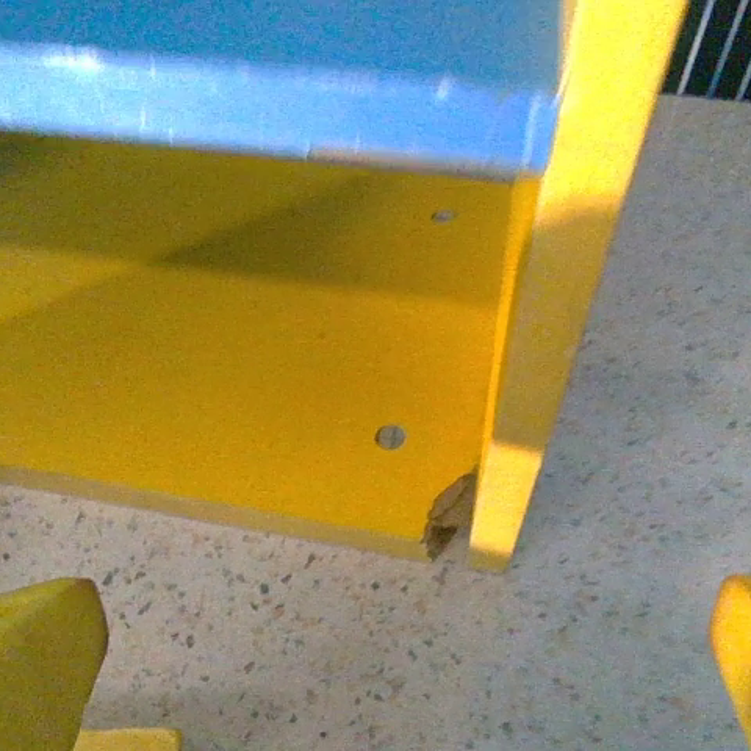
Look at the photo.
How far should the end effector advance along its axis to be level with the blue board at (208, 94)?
1.2 in.
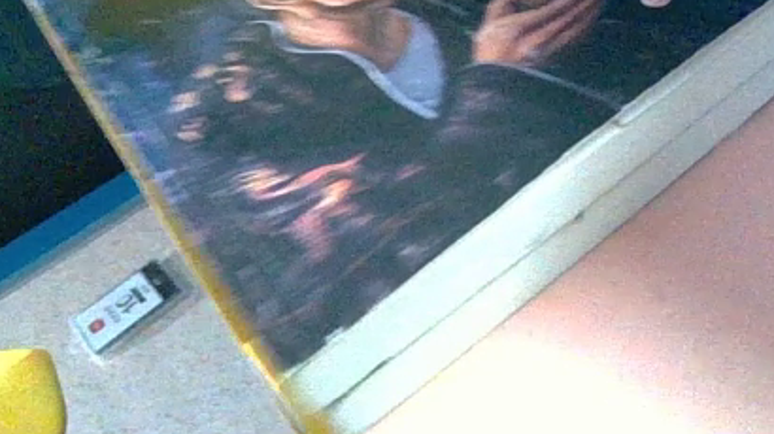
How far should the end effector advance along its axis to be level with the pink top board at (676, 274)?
1.6 in.
